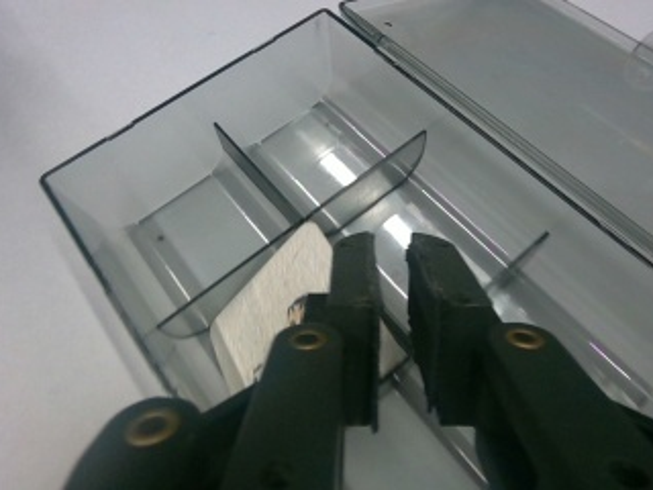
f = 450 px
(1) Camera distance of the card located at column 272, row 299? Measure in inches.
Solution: 5.8 in.
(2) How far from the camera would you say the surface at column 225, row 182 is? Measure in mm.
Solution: 198 mm.
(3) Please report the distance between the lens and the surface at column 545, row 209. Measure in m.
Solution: 0.175 m.
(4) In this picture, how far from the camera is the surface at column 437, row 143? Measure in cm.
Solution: 19.4 cm.
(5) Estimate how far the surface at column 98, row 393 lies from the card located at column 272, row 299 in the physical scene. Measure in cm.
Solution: 7.7 cm.
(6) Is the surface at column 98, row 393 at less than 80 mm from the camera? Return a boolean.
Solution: False
